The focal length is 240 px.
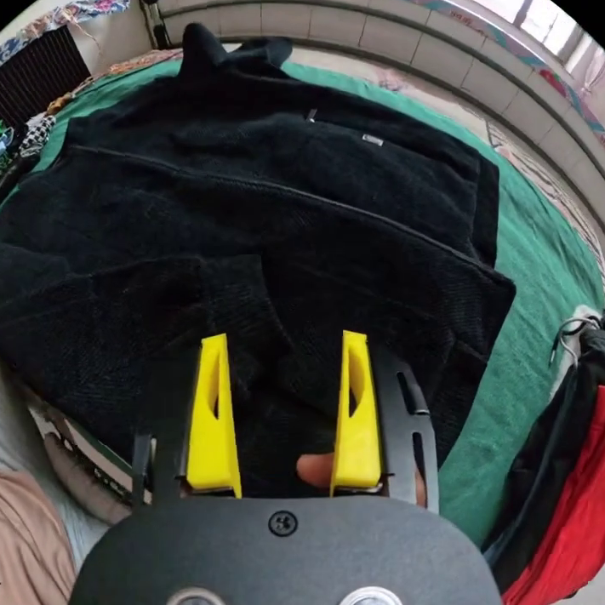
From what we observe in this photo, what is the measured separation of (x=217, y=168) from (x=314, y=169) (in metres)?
0.15

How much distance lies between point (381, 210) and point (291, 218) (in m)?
0.12

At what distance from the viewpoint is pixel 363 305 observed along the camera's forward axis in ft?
0.89

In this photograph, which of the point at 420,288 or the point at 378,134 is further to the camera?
the point at 378,134

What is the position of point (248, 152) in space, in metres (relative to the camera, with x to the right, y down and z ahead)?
(-0.082, -0.241, 0.345)

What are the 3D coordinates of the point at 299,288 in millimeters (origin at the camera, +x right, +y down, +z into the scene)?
(-3, -17, 276)

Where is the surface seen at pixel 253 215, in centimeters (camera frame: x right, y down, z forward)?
(-6.1, -11.3, 29.9)

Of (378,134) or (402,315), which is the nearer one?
(402,315)

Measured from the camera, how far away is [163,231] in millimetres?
287

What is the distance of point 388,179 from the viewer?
330 millimetres

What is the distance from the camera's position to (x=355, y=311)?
10.52 inches

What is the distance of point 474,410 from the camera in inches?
10.33

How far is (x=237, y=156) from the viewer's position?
34.4cm

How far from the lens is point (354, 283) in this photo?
0.915 feet

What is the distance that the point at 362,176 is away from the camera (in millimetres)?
327

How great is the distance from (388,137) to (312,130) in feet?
0.45

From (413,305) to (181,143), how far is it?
1.502 feet

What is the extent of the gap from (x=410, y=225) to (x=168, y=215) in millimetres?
330

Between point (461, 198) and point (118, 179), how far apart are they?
564 millimetres

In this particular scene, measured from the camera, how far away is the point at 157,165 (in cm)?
32.7
